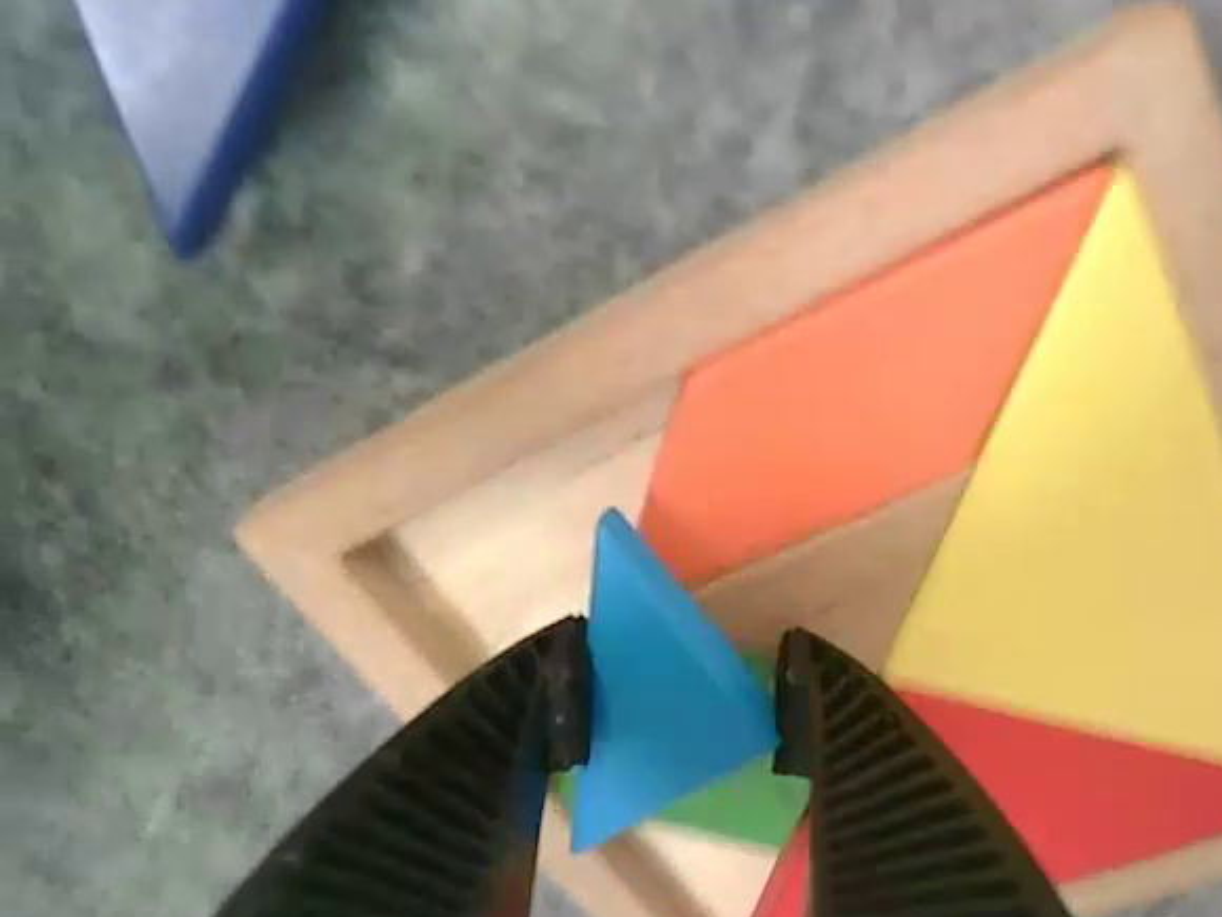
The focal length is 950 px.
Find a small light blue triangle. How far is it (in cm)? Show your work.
Location: (654, 686)
Opposite edges: (593, 679), (771, 694)
Apparent size = sqrt((771 - 593)^2 + (694 - 679)^2) = 179 px
True size ≈ 2.2 cm
Depth = focal length * true size / apparent size = 950 * 2.2 / 179 = 11.7 cm
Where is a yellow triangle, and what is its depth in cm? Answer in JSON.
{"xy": [1117, 570], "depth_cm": 12.4}
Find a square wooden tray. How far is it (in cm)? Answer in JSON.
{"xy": [633, 359], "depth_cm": 11.4}
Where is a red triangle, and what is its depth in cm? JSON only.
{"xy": [1054, 791], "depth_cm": 14.0}
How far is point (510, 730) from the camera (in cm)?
10.3
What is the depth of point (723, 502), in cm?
12.4
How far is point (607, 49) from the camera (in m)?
0.104
